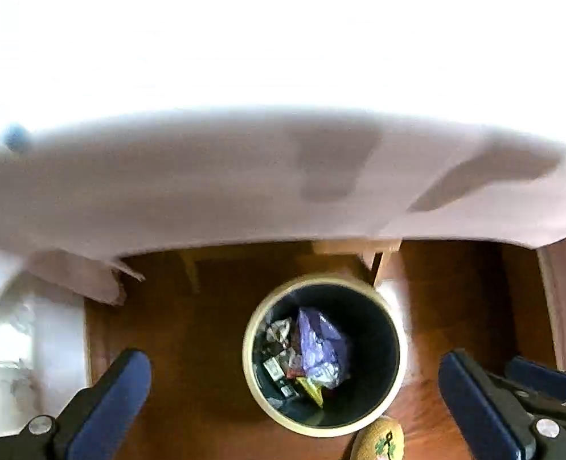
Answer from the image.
**Question:** Check whether the distance from the camera to the white tablecloth located at (263, 69) exceeds 5 cm.
**Answer:** yes

**Question:** Using depth, how far is the white tablecloth located at (263, 69) from the wooden floor located at (189, 351), in cm?
**Answer:** 66.9

**Question:** depth from camera for the wooden floor located at (189, 351)
Use cm.
**Answer:** 67.6

**Question:** Which lies at the greater depth: the surface at (266, 87) or the surface at (320, 415)?
**Answer:** surface at (320, 415)

**Question:** i need the depth for the surface at (393, 64)
Use cm.
**Answer:** 11.5

**Question:** Which of the surface at (489, 390) and the surface at (161, 402) is the camera farther from?
**Answer:** surface at (161, 402)

